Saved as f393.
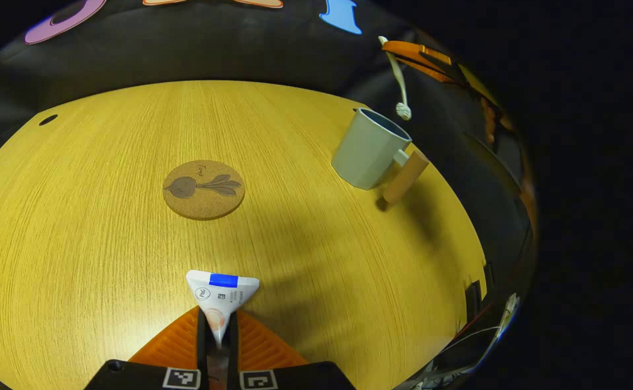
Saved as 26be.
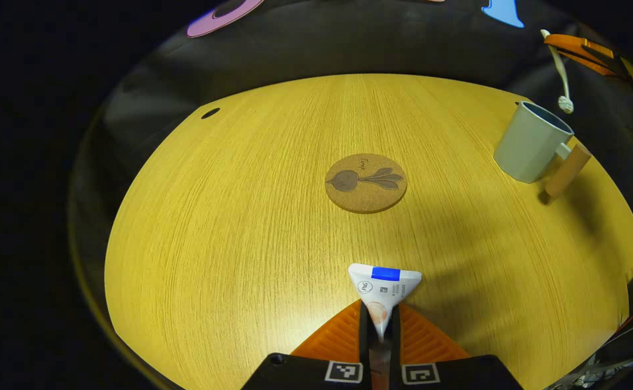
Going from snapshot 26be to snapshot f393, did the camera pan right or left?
right
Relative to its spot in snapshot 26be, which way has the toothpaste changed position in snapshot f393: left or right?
left
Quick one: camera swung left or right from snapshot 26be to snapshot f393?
right
